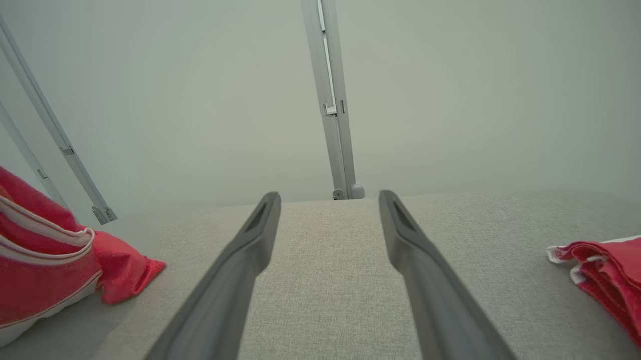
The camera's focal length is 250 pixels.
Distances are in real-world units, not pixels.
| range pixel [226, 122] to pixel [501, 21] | 0.748 metres. |
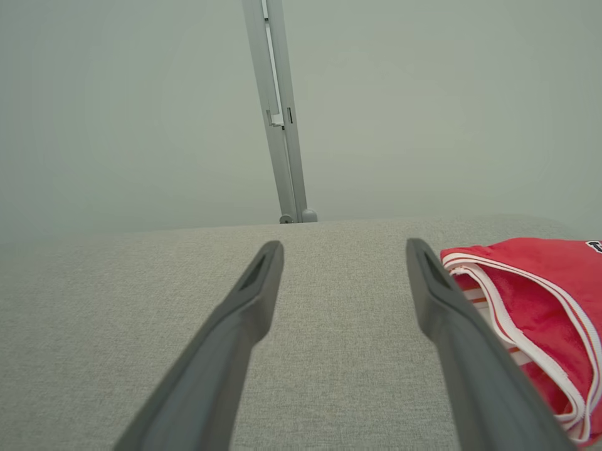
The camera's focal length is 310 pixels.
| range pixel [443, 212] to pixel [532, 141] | 0.259 metres. |
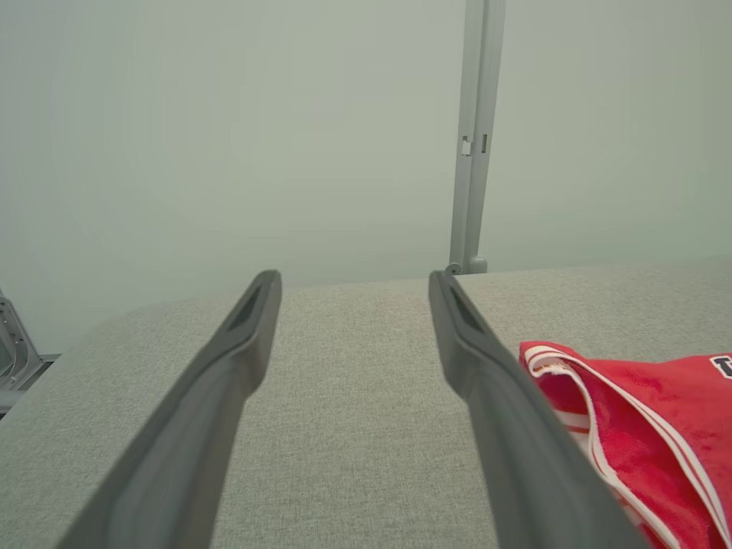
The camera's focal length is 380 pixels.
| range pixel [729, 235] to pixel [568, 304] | 0.767 metres. |
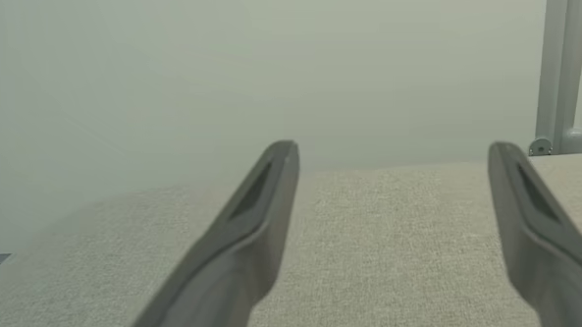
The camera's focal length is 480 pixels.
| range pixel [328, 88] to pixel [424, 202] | 0.374 metres. |
